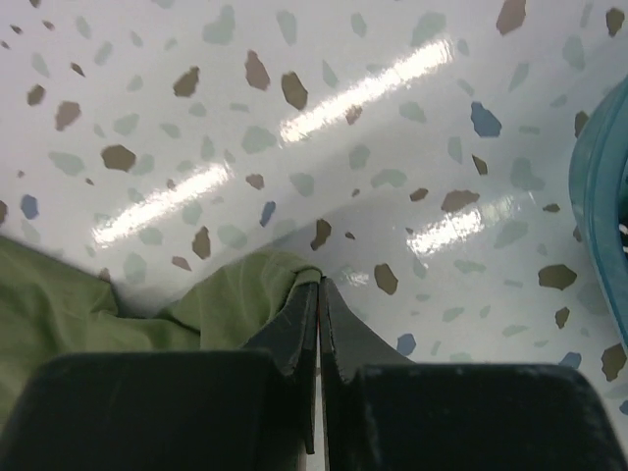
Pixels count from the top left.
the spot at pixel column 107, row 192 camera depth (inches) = 9.2
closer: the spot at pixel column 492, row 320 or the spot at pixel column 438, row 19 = spot at pixel column 438, row 19
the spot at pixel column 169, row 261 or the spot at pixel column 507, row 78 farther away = spot at pixel column 169, row 261
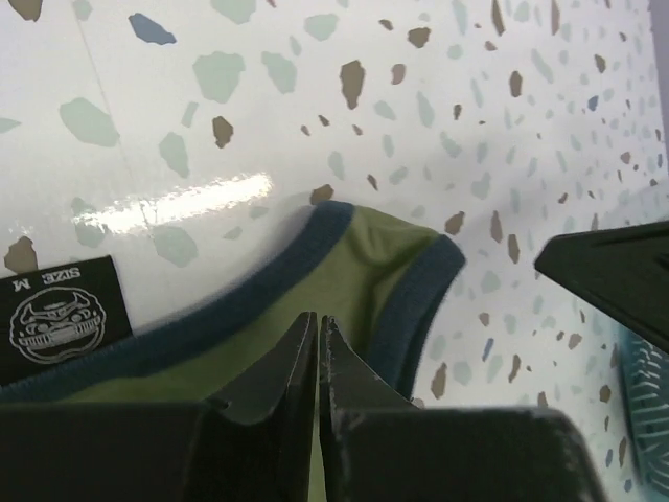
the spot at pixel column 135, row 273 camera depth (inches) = 5.8
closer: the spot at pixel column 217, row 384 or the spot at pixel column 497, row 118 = spot at pixel column 217, row 384
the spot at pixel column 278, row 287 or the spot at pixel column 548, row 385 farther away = spot at pixel column 548, row 385
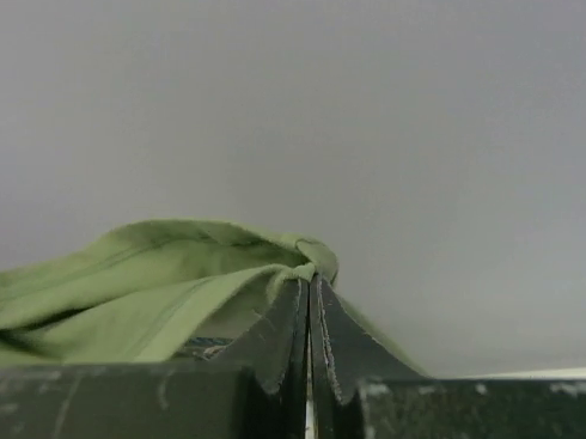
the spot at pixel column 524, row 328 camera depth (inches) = 23.8
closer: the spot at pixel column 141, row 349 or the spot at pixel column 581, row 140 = spot at pixel column 141, row 349
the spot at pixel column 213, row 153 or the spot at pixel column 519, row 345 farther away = spot at pixel column 519, row 345
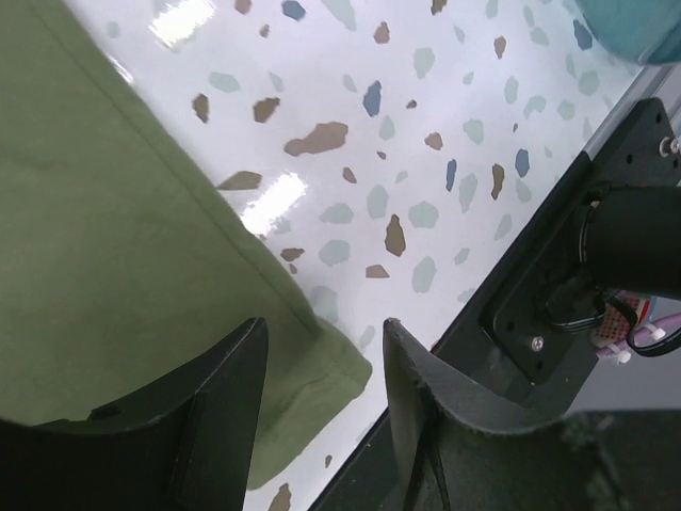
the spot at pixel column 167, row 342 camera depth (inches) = 6.4
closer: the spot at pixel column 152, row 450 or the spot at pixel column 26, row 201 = spot at pixel column 152, row 450
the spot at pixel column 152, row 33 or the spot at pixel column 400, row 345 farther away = spot at pixel column 152, row 33
